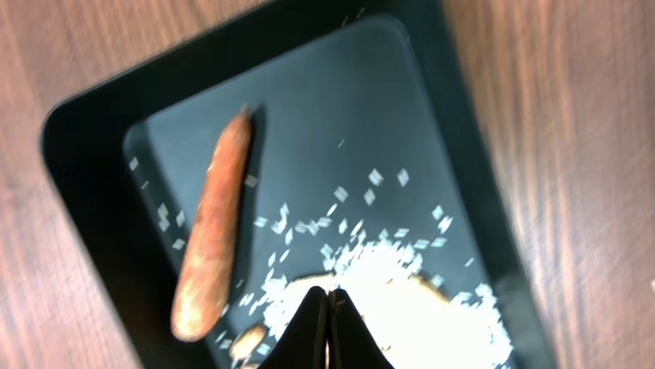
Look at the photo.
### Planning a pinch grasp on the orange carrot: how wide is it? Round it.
0.02 meters.

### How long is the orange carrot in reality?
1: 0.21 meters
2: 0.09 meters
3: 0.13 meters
3: 0.13 meters

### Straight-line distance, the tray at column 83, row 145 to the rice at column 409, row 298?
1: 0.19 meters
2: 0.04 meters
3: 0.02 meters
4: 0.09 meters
1: 0.19 meters

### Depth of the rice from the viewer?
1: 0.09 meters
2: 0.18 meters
2: 0.18 meters

